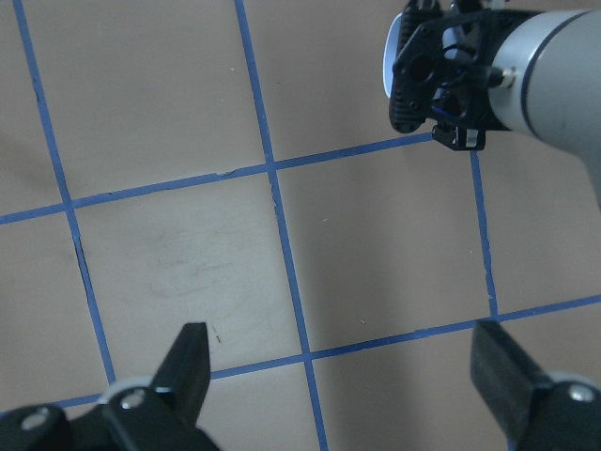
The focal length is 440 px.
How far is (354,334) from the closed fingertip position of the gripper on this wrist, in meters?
0.398

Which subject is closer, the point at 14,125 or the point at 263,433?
the point at 14,125

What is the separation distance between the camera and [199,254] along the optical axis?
1.704 ft

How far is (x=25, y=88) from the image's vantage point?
48.6 centimetres

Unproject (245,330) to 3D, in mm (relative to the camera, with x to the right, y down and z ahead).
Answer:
(-76, 129, 534)

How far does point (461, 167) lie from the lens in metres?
0.522

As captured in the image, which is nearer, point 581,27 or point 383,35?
point 581,27

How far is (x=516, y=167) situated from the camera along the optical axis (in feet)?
1.721

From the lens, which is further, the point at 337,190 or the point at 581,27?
the point at 337,190

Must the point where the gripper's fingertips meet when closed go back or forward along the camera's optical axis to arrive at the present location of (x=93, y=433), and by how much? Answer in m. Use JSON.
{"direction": "back", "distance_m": 0.063}

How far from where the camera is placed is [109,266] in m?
0.516

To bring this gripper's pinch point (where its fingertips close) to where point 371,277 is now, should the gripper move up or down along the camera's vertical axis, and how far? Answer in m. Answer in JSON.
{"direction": "down", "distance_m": 0.026}

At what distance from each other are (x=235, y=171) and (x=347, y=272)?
180 mm

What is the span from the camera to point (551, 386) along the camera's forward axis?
10.6 cm

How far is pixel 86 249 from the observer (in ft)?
1.680

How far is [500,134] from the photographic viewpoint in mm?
519

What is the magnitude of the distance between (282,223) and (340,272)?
9.3cm

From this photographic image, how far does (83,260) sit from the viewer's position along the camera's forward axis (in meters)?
0.514

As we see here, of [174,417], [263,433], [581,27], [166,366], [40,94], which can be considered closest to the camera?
[174,417]

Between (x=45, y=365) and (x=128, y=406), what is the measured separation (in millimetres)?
529

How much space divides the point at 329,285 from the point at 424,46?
1.023 feet

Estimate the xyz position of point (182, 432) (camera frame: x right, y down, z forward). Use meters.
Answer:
(-0.023, 0.039, 0.081)

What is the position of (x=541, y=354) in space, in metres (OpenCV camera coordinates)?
(0.297, 0.166, 0.558)

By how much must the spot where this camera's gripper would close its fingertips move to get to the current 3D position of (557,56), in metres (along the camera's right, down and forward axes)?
(0.114, -0.123, 0.061)

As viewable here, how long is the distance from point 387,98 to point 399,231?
0.514 ft

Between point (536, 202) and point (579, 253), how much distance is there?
87mm

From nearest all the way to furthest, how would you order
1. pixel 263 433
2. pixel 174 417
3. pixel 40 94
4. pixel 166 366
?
pixel 174 417, pixel 166 366, pixel 40 94, pixel 263 433
